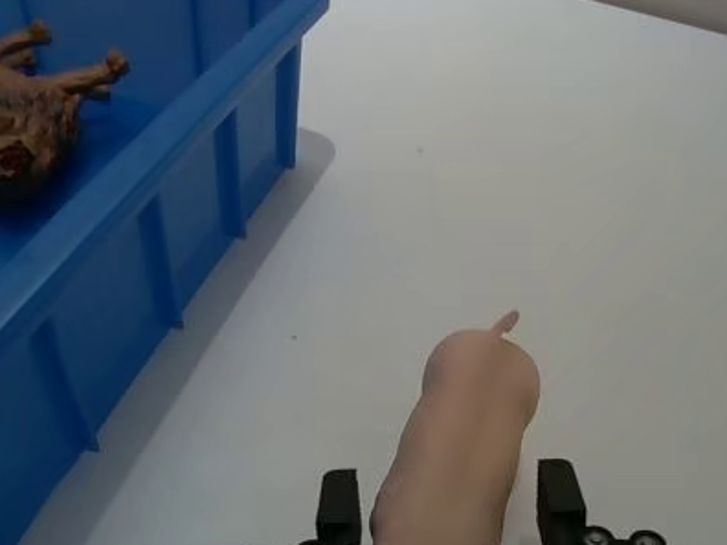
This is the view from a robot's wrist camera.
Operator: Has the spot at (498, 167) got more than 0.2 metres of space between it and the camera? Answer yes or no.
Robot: Yes
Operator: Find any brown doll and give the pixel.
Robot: (8, 112)
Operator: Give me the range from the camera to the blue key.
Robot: Blue key not visible
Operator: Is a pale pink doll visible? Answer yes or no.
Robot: Yes
